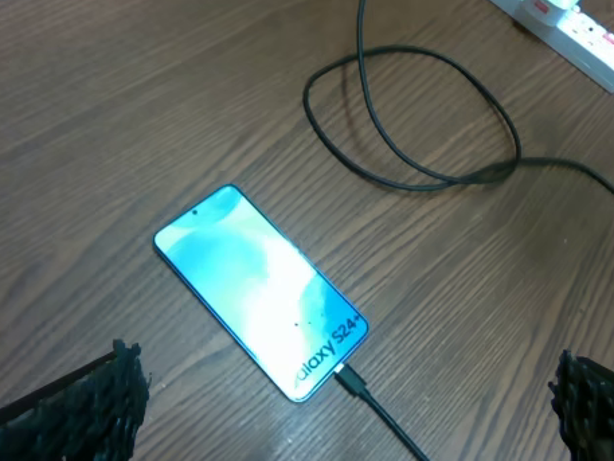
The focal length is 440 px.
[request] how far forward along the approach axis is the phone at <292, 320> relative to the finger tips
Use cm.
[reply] 17.3 centimeters
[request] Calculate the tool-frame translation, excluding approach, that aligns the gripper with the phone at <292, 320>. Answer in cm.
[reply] 4.3 centimeters left and 12.5 centimeters down
